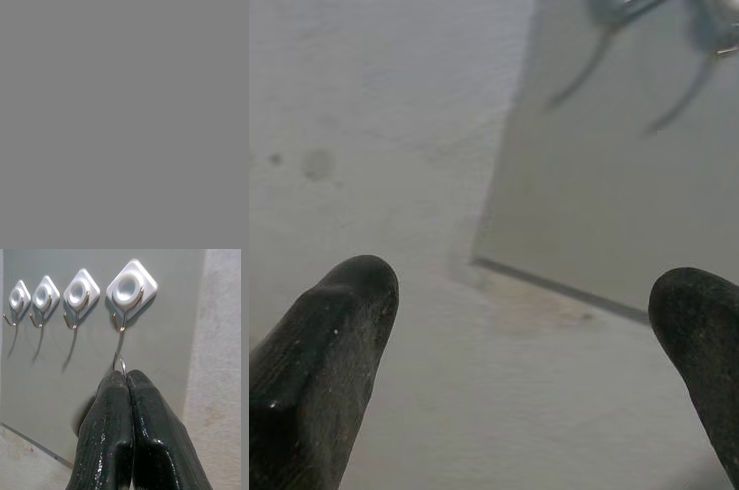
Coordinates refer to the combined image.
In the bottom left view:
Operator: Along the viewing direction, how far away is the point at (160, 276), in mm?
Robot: 160 millimeters
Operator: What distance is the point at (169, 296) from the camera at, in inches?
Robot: 6.2 inches
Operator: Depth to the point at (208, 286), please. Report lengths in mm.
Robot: 145 millimeters
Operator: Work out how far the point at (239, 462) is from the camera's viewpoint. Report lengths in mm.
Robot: 143 millimeters
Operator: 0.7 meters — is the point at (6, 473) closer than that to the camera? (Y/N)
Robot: Y
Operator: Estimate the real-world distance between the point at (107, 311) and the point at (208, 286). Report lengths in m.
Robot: 0.087 meters
